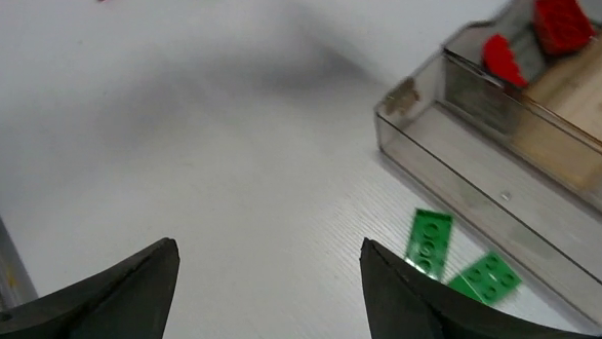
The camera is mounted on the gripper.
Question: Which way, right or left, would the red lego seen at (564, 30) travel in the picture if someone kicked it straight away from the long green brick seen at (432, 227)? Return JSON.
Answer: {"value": "right"}

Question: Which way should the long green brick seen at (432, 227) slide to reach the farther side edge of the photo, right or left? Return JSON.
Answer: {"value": "left"}

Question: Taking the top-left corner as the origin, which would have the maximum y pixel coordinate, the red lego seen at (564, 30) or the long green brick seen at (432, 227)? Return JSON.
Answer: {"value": "the long green brick"}

